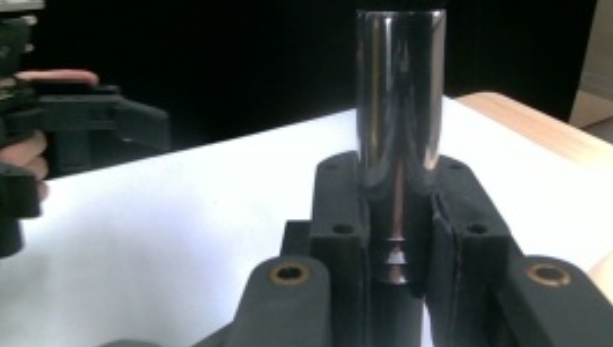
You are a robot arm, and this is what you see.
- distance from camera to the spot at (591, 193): 41.5 cm.
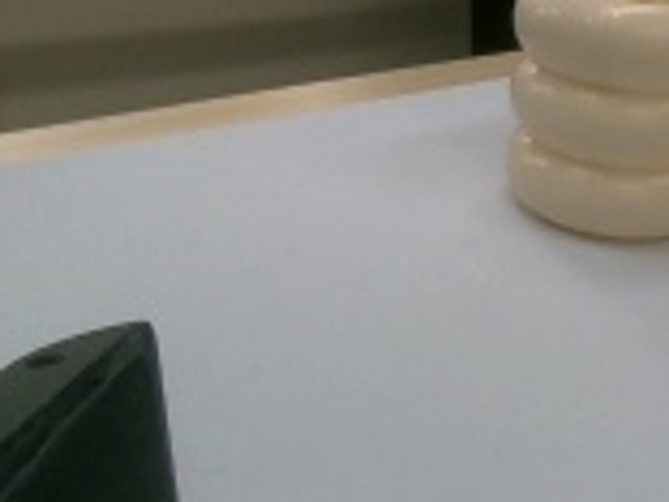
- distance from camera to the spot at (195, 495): 25.5 cm.
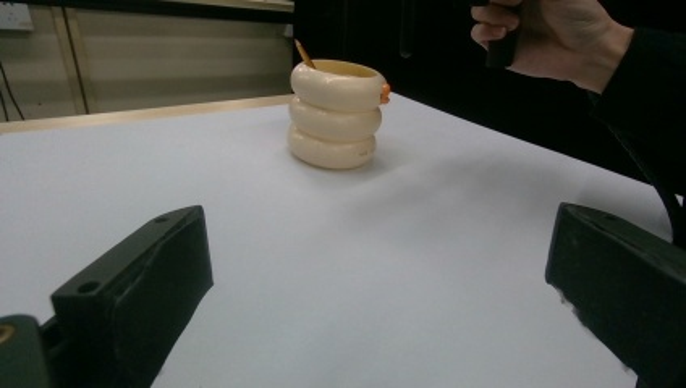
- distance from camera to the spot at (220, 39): 158.8 cm.
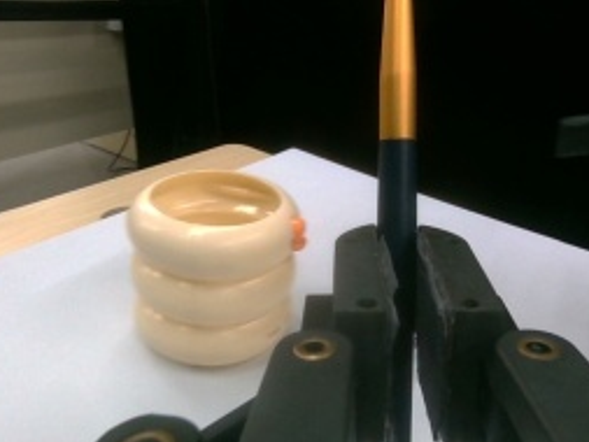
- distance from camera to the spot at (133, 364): 32.0 cm.
